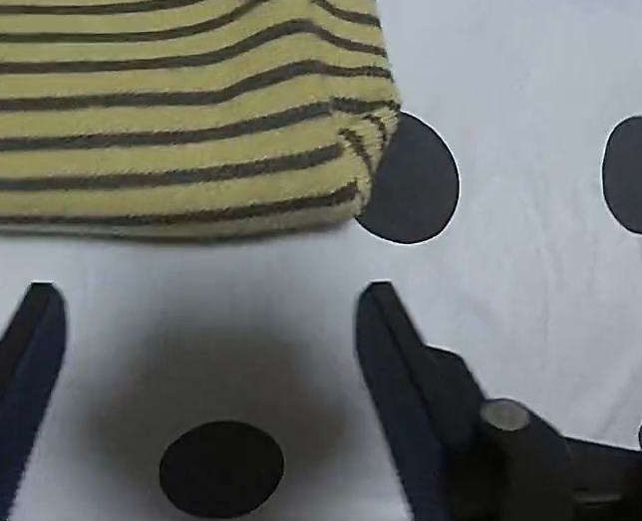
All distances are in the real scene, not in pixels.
Compute the norm of the vector from the point at <280, 367> to the point at <152, 434>. No need to be exact. 68 millimetres.
What's the straight distance from the point at <603, 311> over to the point at <197, 175>? No need to be exact. 225 millimetres.
Judging by depth only, is the point at <314, 104> nearer to the viewer than the point at <603, 311>? Return a boolean. True
